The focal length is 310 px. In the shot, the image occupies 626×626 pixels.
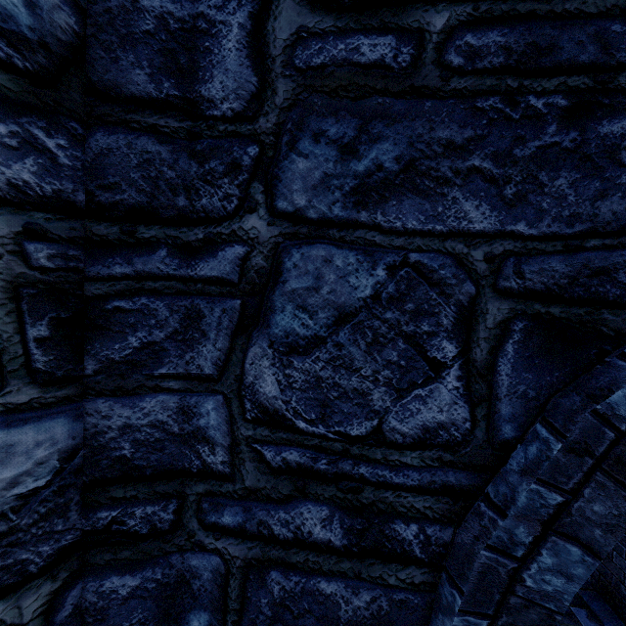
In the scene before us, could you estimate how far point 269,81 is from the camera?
1.03 meters

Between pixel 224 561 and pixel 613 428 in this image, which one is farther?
pixel 224 561

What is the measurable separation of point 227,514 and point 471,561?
2.64 feet

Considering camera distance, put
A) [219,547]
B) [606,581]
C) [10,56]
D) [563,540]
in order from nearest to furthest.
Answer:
[10,56], [563,540], [219,547], [606,581]

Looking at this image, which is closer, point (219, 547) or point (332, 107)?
point (332, 107)

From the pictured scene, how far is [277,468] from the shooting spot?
1087 mm

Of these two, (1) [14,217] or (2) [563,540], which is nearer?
(1) [14,217]

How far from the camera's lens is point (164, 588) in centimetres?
112

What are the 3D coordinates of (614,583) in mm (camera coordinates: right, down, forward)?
(3700, 3316, 3838)

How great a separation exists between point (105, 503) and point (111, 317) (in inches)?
24.6

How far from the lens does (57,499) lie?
0.97m

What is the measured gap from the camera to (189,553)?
1130 millimetres

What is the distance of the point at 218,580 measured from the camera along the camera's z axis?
44.3 inches

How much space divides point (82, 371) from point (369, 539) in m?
1.10

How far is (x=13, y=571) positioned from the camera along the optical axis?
0.88 metres

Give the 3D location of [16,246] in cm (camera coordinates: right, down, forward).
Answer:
(-80, -18, 85)

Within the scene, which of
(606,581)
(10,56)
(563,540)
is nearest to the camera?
(10,56)

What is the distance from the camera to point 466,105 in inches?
38.6

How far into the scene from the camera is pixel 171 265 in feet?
3.51

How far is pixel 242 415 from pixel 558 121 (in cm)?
138

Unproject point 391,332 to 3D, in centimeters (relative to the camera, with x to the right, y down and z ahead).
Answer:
(26, 6, 103)

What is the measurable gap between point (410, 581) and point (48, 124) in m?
1.82

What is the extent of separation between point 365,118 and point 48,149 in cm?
95
